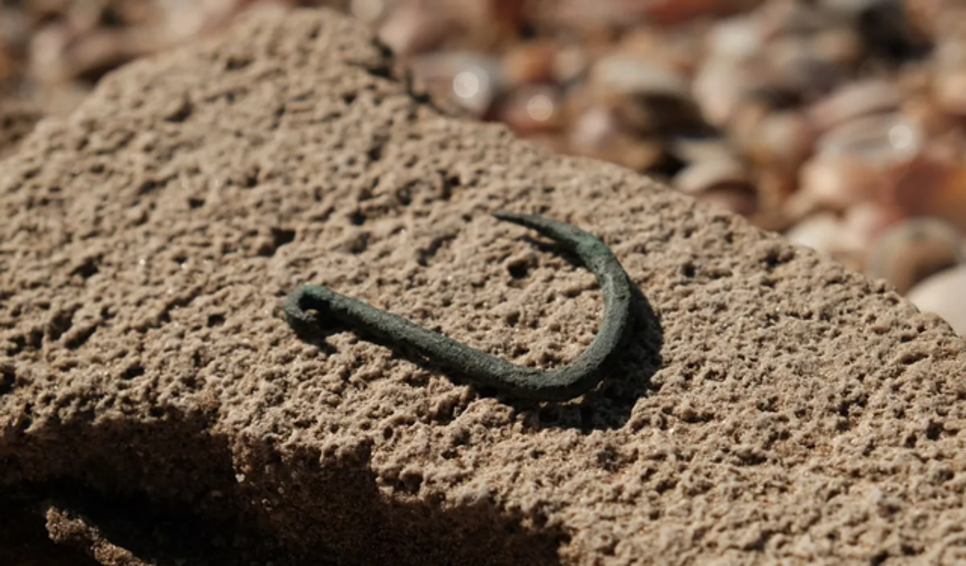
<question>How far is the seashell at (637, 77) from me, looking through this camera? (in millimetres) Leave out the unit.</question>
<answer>337</answer>
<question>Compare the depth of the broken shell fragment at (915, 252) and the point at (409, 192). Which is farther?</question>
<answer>broken shell fragment at (915, 252)</answer>
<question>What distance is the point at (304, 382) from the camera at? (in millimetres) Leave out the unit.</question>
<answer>197</answer>
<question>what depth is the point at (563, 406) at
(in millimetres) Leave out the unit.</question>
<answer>192</answer>
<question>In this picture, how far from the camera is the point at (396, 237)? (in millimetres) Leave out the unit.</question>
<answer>210</answer>
